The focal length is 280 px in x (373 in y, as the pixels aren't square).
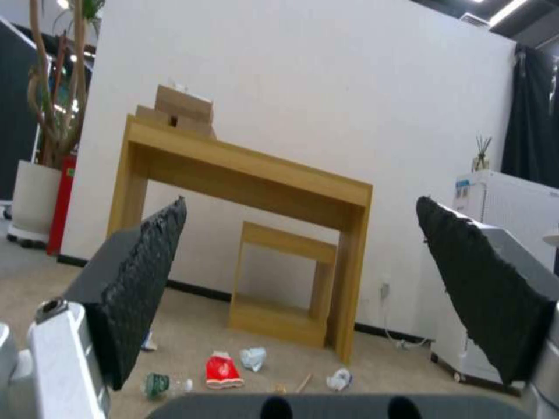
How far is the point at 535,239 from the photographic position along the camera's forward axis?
172.6cm

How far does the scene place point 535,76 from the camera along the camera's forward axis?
7.896 ft

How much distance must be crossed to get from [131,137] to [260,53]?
1116 mm

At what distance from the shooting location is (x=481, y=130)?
7.831ft

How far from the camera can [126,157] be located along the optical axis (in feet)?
4.69

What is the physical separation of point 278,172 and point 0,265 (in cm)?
167.9

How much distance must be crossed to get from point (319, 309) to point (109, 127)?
5.747 ft

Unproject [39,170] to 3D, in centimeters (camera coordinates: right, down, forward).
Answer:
(-178.5, -20.2, 207.8)

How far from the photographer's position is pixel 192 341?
134.1cm

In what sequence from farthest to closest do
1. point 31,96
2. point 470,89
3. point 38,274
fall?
point 470,89
point 31,96
point 38,274

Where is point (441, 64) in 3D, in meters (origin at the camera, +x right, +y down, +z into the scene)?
(1.353, -0.891, 2.340)

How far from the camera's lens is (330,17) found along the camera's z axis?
7.288 feet

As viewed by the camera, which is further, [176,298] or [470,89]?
[470,89]

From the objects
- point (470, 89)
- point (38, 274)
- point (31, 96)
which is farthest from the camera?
point (470, 89)

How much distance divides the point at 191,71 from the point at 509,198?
222.5 cm

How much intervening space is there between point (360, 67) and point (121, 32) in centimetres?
181.0

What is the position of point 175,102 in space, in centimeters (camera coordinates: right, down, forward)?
(-55.9, -42.1, 150.6)

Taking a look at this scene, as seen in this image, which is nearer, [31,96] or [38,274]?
[38,274]

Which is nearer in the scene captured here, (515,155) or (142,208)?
(142,208)

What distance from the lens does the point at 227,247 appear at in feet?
6.92

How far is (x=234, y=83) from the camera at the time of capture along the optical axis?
212.3 centimetres

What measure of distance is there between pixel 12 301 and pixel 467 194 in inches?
100.97

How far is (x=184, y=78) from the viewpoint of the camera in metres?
2.08
